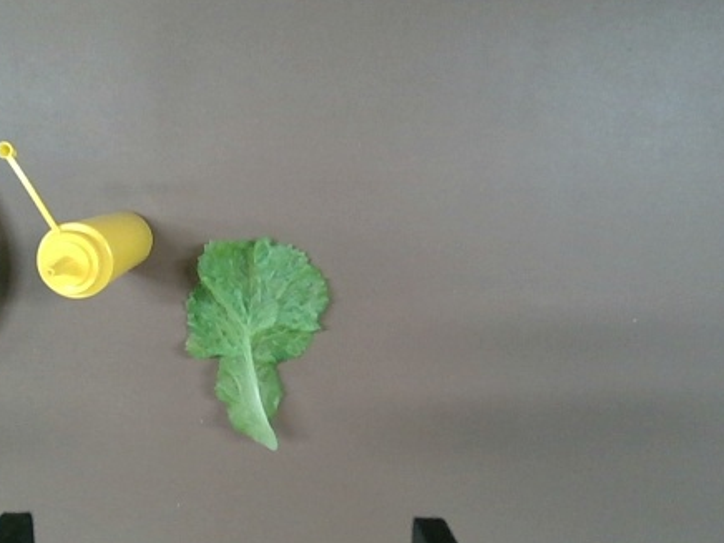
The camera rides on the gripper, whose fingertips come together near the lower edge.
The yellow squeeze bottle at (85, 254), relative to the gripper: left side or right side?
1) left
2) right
1

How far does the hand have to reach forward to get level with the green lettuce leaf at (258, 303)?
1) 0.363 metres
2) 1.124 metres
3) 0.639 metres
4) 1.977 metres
1

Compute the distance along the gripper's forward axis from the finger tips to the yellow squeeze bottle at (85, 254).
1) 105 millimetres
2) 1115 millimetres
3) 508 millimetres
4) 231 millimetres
4

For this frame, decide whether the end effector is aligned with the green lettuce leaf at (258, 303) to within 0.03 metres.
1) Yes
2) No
1

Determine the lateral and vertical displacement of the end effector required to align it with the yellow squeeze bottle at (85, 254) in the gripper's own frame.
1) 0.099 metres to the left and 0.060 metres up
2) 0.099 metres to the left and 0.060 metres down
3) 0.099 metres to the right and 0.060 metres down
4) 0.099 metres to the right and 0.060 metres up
1

